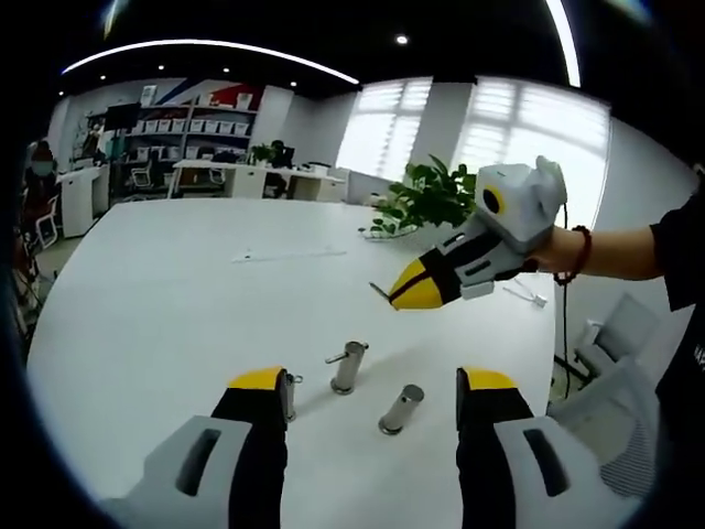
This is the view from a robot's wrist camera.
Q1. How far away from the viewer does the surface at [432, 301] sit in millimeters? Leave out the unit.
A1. 203

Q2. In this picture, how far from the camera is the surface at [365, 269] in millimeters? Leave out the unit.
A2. 549

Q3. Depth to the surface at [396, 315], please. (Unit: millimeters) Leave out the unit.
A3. 403

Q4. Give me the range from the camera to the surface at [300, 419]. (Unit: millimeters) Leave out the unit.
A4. 183

